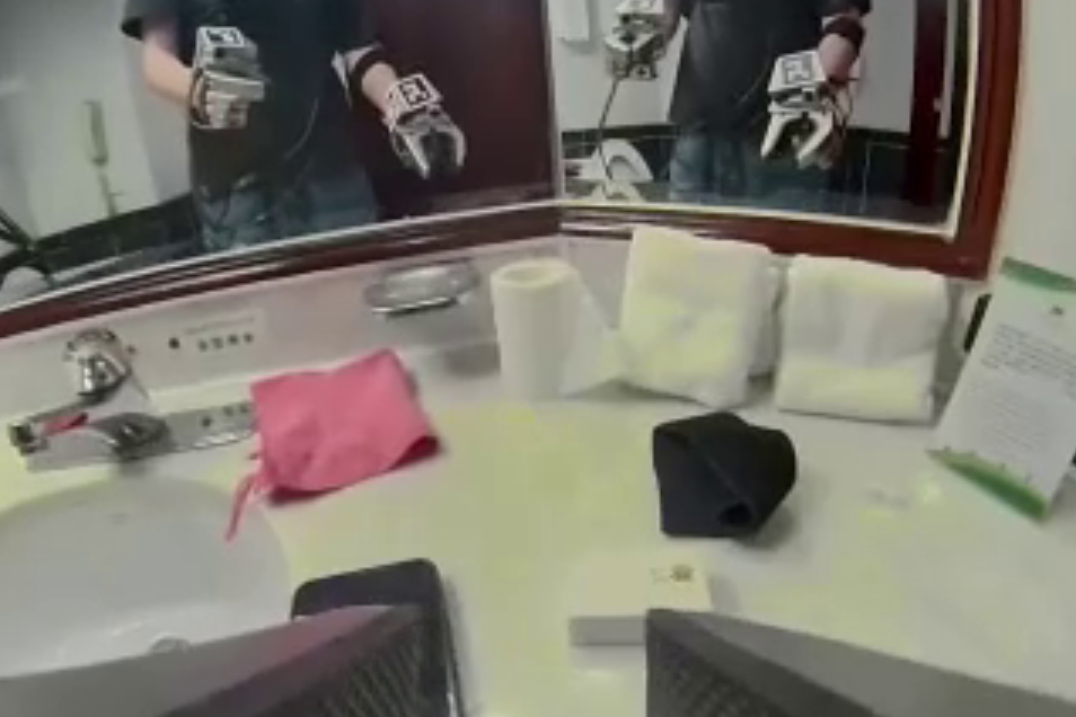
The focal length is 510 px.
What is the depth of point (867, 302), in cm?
35.1
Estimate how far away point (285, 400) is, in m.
0.408
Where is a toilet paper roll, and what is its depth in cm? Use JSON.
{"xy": [553, 339], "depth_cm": 40.5}
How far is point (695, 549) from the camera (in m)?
0.272
